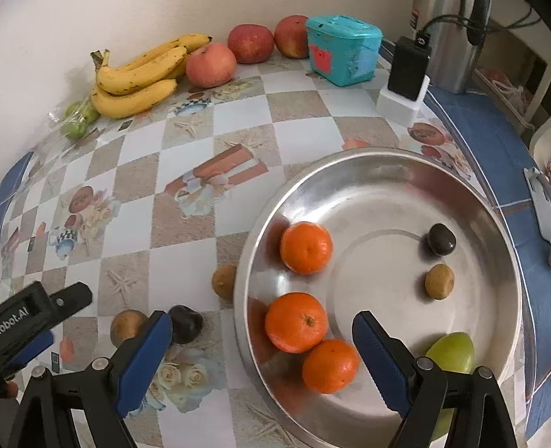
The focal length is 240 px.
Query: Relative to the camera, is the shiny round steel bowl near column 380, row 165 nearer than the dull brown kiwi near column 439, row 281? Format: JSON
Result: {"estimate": false}
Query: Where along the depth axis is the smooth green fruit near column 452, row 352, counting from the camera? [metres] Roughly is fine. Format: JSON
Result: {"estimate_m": 0.11}
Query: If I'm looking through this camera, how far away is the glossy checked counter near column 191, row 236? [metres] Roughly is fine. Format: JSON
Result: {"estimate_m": 0.20}
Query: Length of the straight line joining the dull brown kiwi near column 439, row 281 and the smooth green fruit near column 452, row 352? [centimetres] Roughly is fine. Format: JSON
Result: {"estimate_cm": 5}
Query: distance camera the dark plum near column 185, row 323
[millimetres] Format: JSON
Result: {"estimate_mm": 151}
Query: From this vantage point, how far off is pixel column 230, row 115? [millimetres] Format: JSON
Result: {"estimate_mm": 266}
